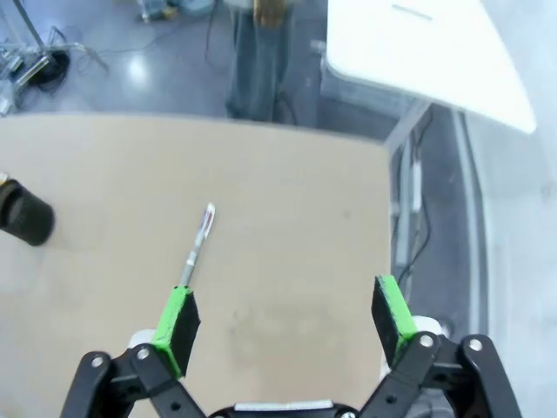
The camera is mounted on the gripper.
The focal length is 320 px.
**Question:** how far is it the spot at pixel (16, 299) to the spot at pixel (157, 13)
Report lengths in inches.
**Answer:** 85.1 in

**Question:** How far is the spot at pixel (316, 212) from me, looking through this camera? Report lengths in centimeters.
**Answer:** 49.0 cm

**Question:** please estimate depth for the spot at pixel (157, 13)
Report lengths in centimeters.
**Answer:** 180.4 cm

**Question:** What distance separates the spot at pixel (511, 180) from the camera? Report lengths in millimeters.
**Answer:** 1217 mm

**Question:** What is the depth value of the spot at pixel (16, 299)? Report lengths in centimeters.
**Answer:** 38.8 cm

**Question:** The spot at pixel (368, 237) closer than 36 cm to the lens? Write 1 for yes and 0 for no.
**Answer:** 0

